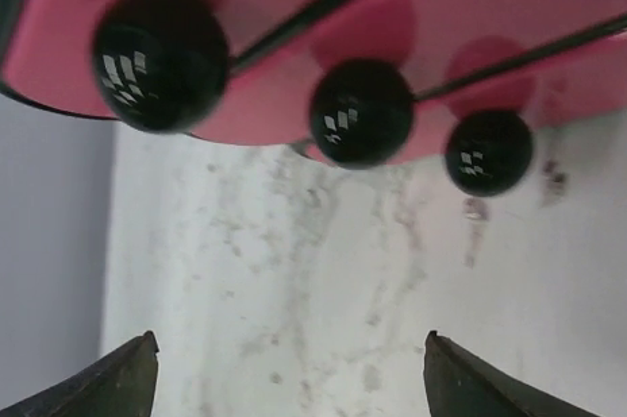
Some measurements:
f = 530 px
Estimate the distance from the fingertips to the black knob at (x=160, y=46). (in millimetres)

My estimate: 83 mm.

